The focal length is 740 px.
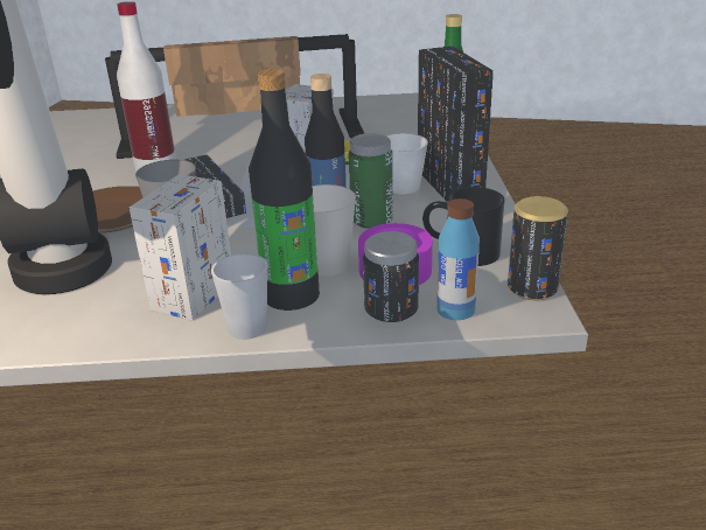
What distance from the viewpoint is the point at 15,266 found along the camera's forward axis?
1011 mm

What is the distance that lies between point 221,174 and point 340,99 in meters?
0.541

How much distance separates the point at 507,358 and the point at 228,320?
1.542 meters

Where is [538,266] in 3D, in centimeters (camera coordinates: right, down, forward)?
(23.4, 0.2, 92.8)

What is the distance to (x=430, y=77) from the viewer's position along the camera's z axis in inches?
47.09

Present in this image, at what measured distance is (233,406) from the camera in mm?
2137

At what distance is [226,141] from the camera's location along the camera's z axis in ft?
4.899

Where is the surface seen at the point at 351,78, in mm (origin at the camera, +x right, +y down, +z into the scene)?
(-3, -377, 1491)

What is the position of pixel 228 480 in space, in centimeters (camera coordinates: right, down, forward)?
(-32.2, 55.5, 189.4)

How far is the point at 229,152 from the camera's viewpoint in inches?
56.82

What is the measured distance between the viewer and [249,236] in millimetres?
1139

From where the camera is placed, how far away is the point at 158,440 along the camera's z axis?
202.7cm

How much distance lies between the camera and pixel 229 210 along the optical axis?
1189 mm

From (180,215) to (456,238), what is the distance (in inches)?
13.03

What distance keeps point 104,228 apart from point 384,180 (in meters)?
0.453

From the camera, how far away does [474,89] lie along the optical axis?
1114 mm
